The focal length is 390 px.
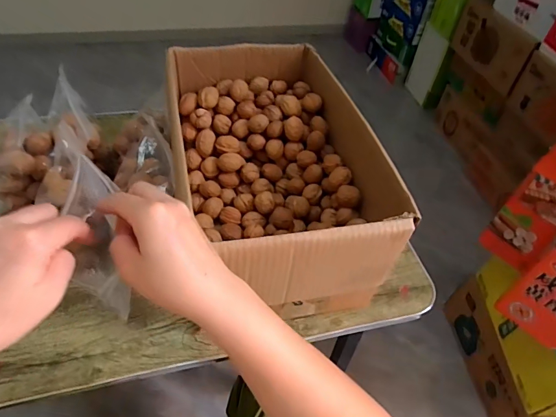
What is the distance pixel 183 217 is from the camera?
1.022 feet

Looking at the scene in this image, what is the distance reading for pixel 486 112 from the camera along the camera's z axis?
1.74 m

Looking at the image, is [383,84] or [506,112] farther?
[383,84]

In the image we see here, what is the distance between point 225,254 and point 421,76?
2231 mm

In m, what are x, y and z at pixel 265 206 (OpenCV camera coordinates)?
(-0.019, -0.003, 0.604)

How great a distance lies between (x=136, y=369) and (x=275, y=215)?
0.886ft

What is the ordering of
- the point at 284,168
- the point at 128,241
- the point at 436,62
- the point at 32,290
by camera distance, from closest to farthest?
1. the point at 32,290
2. the point at 128,241
3. the point at 284,168
4. the point at 436,62

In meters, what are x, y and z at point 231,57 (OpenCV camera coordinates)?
(-0.079, -0.254, 0.664)

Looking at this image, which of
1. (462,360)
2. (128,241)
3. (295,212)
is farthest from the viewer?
(462,360)

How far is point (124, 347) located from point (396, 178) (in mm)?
393

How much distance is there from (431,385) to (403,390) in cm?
8.4

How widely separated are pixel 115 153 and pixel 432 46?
2.04 metres

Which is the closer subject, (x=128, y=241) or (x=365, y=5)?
(x=128, y=241)

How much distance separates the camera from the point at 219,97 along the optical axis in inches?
25.67

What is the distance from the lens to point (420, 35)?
2237 millimetres

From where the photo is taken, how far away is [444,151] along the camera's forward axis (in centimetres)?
189.4

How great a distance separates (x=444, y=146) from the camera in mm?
1905

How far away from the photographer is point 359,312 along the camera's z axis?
55.5 centimetres

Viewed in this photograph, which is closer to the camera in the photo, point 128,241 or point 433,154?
point 128,241

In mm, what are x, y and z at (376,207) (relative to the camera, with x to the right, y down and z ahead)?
(131, -1, 526)

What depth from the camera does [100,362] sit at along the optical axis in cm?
47.7

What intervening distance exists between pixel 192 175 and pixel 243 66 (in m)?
0.21

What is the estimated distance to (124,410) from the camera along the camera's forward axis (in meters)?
1.07
